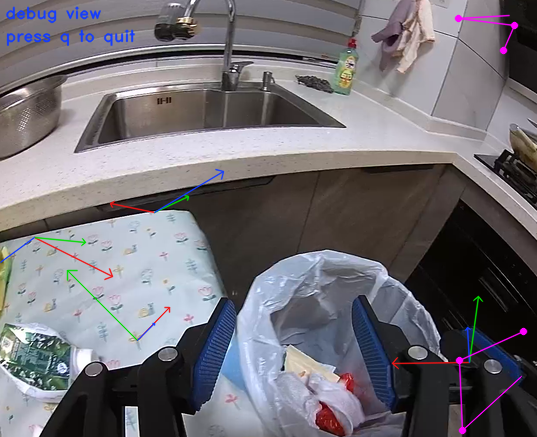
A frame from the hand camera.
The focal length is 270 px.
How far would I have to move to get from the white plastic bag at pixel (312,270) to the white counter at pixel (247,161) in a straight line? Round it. I'd say 21 cm.
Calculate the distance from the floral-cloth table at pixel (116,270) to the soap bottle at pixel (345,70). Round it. Straight line: 92 cm.
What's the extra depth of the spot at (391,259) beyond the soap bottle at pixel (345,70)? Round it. Roughly 15 cm farther from the camera.
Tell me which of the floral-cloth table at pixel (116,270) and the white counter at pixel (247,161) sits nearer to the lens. That would be the floral-cloth table.
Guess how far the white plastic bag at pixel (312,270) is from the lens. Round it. Maybe 29 cm.
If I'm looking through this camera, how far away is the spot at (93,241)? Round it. It's roughly 32 cm from the lens.
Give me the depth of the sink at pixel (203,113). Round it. Approximately 80 cm.
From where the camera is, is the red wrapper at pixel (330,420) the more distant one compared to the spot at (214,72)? no
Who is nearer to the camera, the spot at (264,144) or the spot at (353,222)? The spot at (264,144), I think.
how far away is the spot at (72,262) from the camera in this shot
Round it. Roughly 29 cm.
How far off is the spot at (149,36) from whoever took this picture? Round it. The camera is 66 cm from the spot at (149,36).
